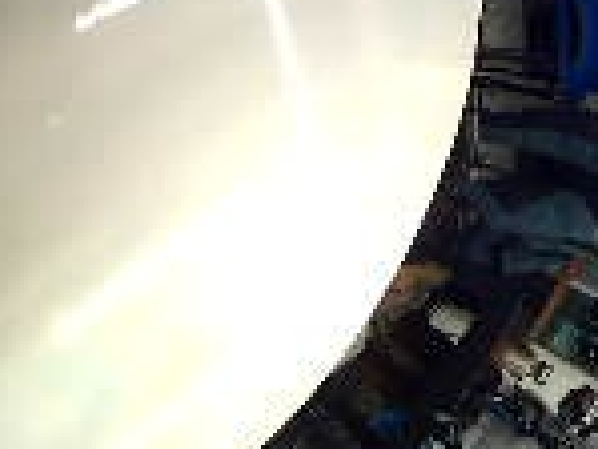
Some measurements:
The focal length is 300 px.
Which is closest to the camera between pixel (94,238) and pixel (178,274)? Answer: Pixel (94,238)
Give the pixel coordinates of the white table. Answer: (154,174)
